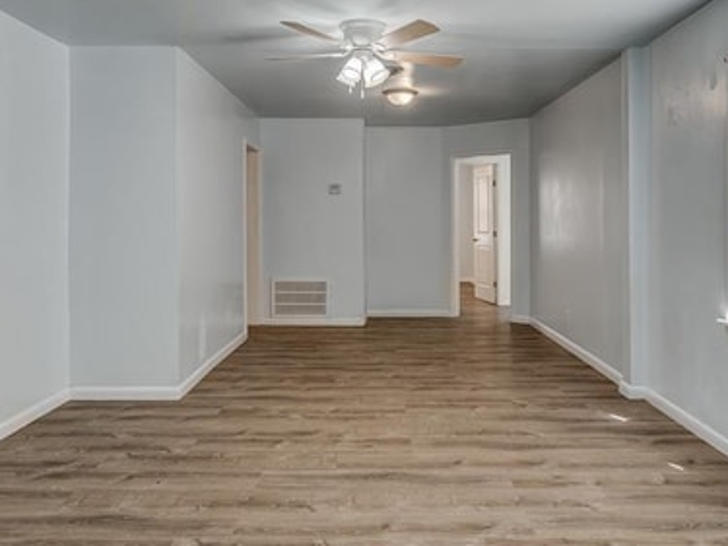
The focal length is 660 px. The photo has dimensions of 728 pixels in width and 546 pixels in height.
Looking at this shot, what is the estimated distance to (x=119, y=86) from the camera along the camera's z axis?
14.9 ft

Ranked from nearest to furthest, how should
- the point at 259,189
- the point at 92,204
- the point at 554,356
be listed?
the point at 92,204
the point at 554,356
the point at 259,189

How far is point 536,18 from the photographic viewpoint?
12.6 feet

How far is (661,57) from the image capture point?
167 inches

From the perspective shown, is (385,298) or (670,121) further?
(385,298)

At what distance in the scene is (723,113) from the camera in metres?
3.47

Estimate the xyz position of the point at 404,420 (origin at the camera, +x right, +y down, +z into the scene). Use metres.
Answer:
(0.26, 0.91, 4.21)

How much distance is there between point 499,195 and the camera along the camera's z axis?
9510mm

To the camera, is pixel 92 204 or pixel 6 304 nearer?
pixel 6 304

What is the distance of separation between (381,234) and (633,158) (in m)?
4.33

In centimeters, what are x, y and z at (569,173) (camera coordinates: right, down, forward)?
(195, -95, 621)

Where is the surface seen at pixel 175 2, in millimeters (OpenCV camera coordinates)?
(-1027, -1476, 3553)

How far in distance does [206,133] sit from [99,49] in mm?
1060

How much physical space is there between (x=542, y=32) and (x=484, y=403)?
2480 mm

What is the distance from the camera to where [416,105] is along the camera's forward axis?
271 inches

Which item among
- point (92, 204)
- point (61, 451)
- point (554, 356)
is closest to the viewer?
point (61, 451)

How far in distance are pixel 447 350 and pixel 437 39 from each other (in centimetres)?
311

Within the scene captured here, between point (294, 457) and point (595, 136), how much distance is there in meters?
3.67

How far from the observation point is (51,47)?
4319mm

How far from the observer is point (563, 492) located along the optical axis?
307cm

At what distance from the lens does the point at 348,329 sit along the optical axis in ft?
25.1

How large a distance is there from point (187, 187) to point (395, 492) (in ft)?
9.03

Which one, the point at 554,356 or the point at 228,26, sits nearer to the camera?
the point at 228,26
